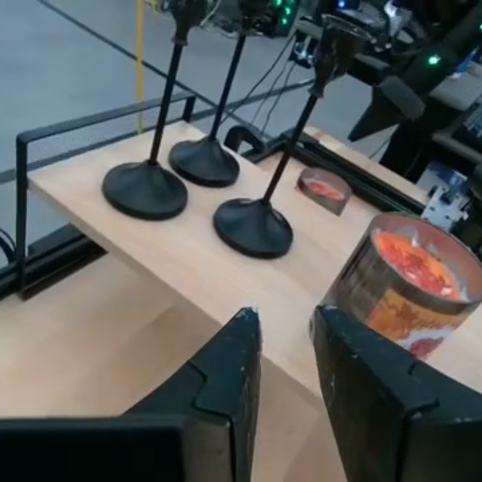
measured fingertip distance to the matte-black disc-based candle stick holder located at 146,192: 24.7 centimetres
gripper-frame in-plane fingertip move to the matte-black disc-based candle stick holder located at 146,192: left: 8.5 centimetres, then down: 2.0 centimetres
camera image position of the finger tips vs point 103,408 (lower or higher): higher
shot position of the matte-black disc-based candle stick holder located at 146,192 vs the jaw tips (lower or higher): higher
